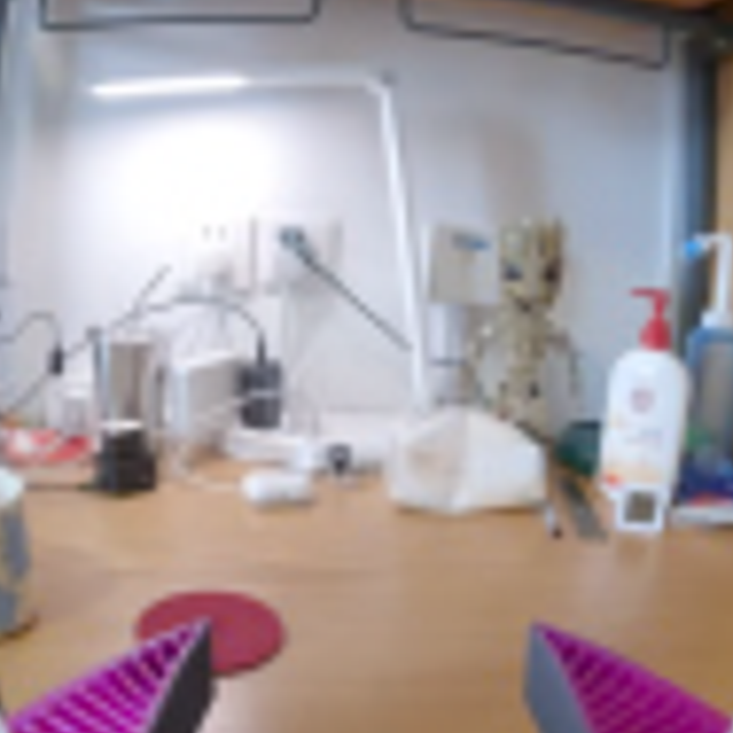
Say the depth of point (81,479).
59.0 centimeters

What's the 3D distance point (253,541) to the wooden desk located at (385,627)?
14.9 centimeters

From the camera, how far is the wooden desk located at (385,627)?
39.2 centimeters

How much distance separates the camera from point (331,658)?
35.7 centimeters

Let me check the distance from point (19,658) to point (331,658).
17.7 centimeters

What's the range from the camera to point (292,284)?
76.6 centimeters

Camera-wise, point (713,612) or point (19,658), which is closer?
point (19,658)

